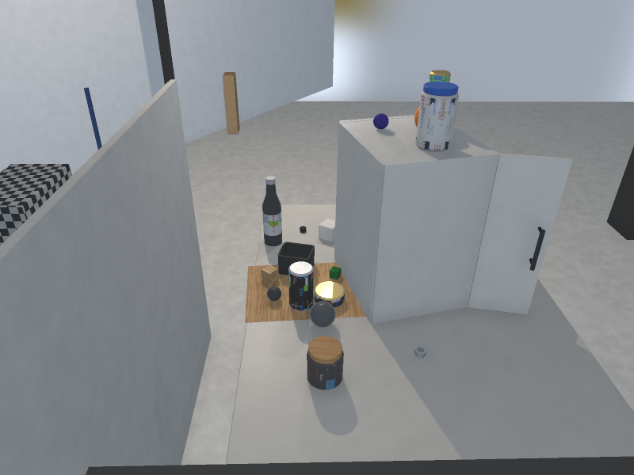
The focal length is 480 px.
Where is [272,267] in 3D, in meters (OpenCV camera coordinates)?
(-0.132, 0.087, 1.424)

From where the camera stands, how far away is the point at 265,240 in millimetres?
1592

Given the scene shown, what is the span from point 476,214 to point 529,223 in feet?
0.42

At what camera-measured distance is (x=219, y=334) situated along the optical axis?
7.235 ft

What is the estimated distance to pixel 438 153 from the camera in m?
1.10

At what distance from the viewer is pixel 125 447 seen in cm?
114.0

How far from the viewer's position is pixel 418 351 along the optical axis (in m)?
1.18

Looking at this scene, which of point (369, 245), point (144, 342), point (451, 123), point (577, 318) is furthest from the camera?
point (577, 318)

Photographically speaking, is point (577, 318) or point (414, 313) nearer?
point (414, 313)

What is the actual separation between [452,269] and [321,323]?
364 millimetres

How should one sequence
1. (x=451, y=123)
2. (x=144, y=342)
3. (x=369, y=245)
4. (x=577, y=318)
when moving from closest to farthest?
(x=451, y=123)
(x=369, y=245)
(x=144, y=342)
(x=577, y=318)

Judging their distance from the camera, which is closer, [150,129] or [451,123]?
[451,123]

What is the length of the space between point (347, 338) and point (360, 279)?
0.17 meters

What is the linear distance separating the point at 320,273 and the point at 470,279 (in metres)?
0.43

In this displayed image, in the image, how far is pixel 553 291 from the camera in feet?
8.21

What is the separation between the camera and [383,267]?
1179mm

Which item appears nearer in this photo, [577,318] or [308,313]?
[308,313]

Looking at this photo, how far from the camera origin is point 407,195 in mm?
1093

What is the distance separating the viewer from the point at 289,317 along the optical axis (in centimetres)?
128.6

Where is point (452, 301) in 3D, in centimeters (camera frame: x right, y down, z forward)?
(36.3, 17.1, 130.2)

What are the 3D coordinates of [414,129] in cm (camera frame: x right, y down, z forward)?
(25.1, -28.0, 125.4)

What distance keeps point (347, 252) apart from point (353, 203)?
0.577 feet

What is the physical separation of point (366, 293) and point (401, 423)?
14.06 inches
